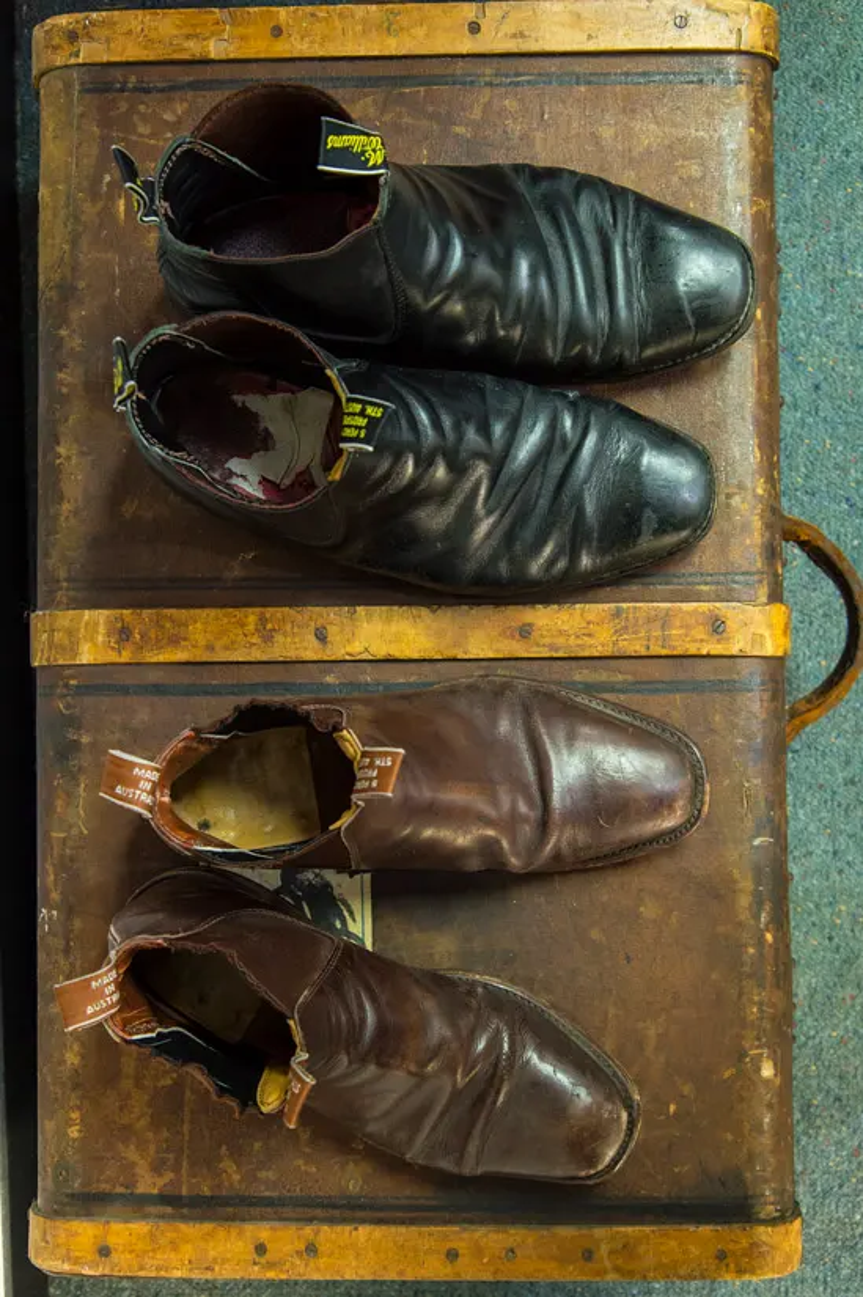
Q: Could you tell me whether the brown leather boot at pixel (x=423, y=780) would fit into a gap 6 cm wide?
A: nope
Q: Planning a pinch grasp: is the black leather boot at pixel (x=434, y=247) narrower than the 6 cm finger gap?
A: nope
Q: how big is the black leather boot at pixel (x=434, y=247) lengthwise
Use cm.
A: approximately 30.0 cm
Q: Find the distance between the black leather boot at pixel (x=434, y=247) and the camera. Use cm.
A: approximately 71.0 cm
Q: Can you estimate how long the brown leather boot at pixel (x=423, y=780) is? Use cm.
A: approximately 28.5 cm
